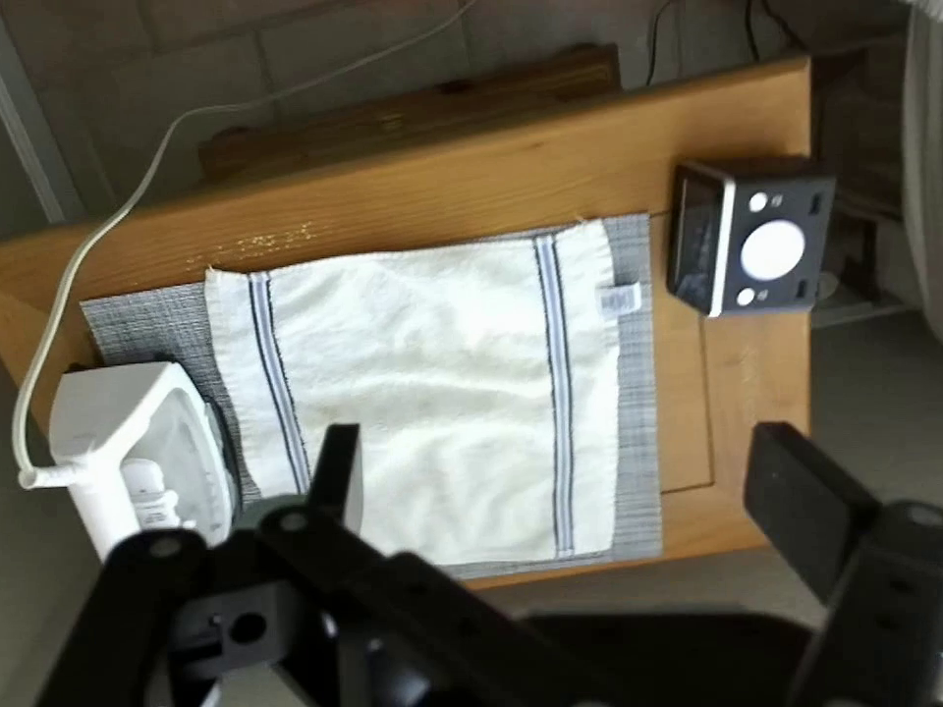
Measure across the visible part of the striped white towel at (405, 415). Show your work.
Actual size ≈ 34.8 cm
Opposite edges: (241, 436), (651, 385)
Apparent size = √((651 − 241)² + (436 − 385)²) = 413 px
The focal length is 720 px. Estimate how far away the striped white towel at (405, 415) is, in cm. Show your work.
Depth = focal length × actual size / apparent size = 720 × 34.8 / 413 = 60.7 cm
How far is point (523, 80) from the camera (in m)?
1.028
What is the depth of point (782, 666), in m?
0.086
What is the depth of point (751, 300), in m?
0.493
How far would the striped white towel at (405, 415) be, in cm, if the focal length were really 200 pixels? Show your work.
Depth = focal length × actual size / apparent size = 200 × 34.8 / 413 = 16.9 cm
